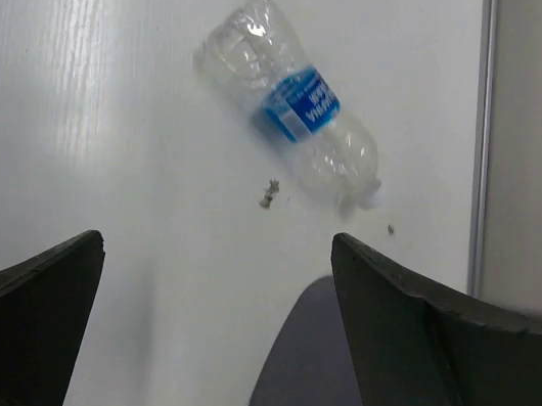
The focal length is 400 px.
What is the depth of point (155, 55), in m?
0.337
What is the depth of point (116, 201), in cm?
32.5
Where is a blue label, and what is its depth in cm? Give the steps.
Pixel: (302, 104)
Endpoints: (276, 123), (327, 85)
Span in the image = √((327 - 276)² + (123 - 85)²) = 64 px
Real span ≈ 5.3 cm
Distance from the camera = focal length · real span / span in the image = 400 · 5.3 / 64 = 33.1 cm
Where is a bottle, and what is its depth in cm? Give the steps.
Pixel: (253, 56)
Endpoints: (224, 23), (380, 197)
Span in the image = √((380 - 224)² + (197 - 23)²) = 234 px
Real span ≈ 23.9 cm
Distance from the camera = focal length · real span / span in the image = 400 · 23.9 / 234 = 40.9 cm
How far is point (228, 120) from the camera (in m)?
0.367
